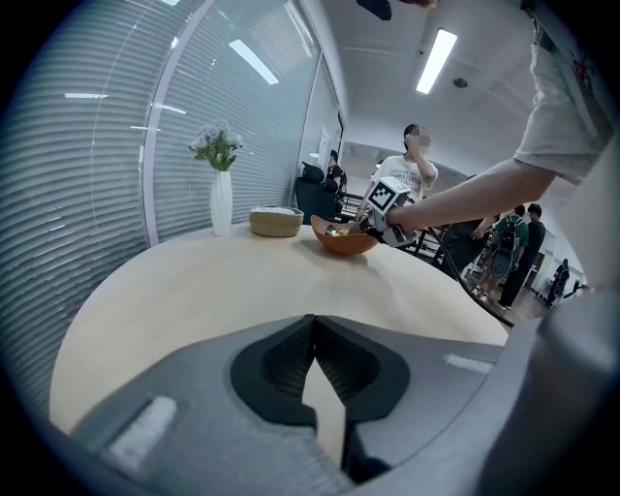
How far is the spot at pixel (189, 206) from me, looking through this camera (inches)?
Approximately 18.2 in.
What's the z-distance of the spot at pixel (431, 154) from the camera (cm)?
Approximately 233.0 cm.
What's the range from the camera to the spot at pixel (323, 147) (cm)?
Approximately 169.1 cm.
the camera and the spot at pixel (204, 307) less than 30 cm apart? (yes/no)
Yes.
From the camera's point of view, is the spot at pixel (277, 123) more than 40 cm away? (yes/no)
Yes.
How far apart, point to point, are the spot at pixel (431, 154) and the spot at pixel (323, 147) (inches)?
Approximately 103.4 in.
